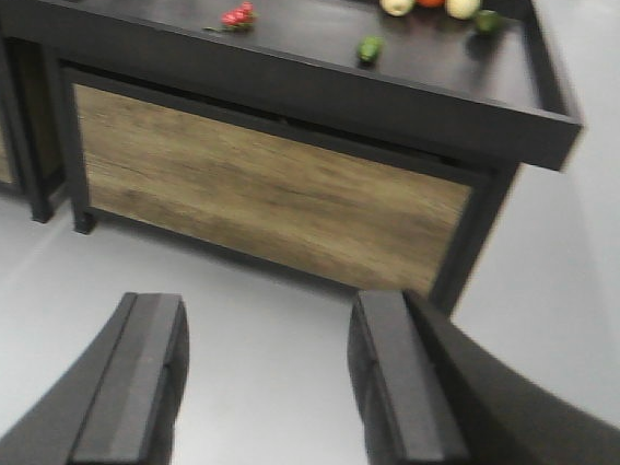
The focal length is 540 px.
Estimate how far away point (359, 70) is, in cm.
99.2
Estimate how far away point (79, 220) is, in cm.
156.8
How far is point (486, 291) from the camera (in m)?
1.591
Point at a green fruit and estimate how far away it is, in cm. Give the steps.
Location: (487, 21)
Edges: (475, 22), (502, 22)
Size in pixels = 502 - 475 = 27 px
True size ≈ 6.8 cm
Distance = focal length · true size / size in pixels = 540 · 6.8 / 27 = 136.0 cm
